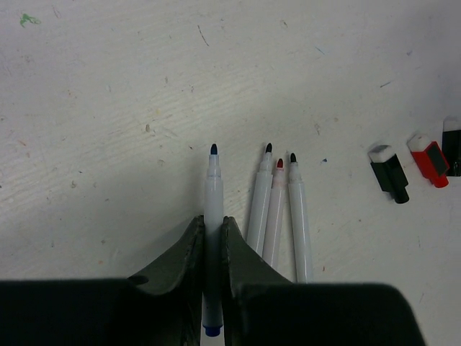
forward gap from the gripper tips along the gripper's pointing direction to the blue-tipped pen at [213, 180] (m) = 0.006
the blue-tipped pen at [213, 180] side-to-side offset from the jaws (m; use signs: + is right) = -0.002
